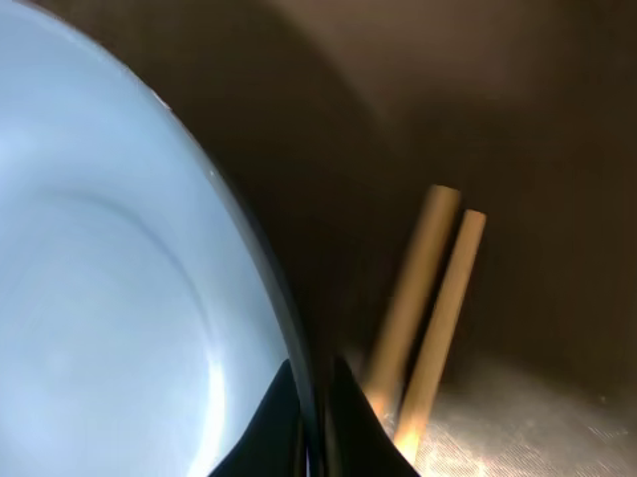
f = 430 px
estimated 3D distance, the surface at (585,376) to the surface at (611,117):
5.8 cm.
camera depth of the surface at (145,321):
13.7 cm.
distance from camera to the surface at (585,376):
9.8 cm.
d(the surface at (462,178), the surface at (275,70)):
5.8 cm.
